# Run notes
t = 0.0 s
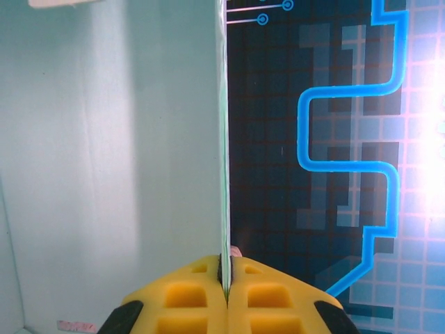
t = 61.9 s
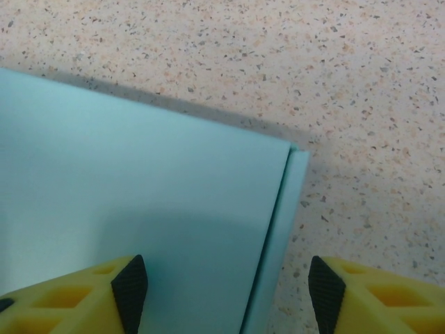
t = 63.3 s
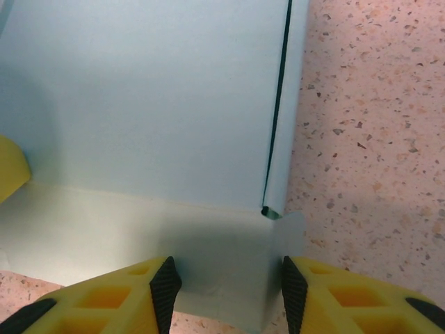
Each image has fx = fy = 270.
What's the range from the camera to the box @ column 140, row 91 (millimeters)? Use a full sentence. In camera coordinates, the box @ column 140, row 91 has a depth of 105 mm.
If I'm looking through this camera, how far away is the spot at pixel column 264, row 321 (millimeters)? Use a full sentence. The scene depth at the spot at pixel column 264, row 321 is 91 mm.
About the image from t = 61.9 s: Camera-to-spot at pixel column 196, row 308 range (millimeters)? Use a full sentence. Seen from the camera, the spot at pixel column 196, row 308 lies at a depth of 97 mm.
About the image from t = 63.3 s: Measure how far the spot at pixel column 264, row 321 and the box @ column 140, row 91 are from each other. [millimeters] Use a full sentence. The spot at pixel column 264, row 321 and the box @ column 140, row 91 are 95 mm apart.
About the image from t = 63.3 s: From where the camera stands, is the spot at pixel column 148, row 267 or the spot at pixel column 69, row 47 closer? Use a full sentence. For the spot at pixel column 148, row 267 versus the spot at pixel column 69, row 47, closer to the camera is the spot at pixel column 148, row 267.
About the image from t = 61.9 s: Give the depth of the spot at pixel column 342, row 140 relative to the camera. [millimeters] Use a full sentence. The z-distance from the camera to the spot at pixel column 342, row 140 is 148 mm.
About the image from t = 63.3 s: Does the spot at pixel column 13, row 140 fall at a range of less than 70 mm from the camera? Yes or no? No.
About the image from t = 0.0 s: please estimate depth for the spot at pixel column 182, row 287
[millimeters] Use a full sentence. Looking through the camera, the spot at pixel column 182, row 287 is about 71 mm away.
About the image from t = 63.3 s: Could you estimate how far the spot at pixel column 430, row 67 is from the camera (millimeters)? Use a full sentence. The distance from the camera to the spot at pixel column 430, row 67 comes out to 124 mm.
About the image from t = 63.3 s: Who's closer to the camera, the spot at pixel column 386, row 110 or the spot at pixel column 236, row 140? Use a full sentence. Of the two, the spot at pixel column 386, row 110 and the spot at pixel column 236, row 140, the one nearest the camera is the spot at pixel column 236, row 140.
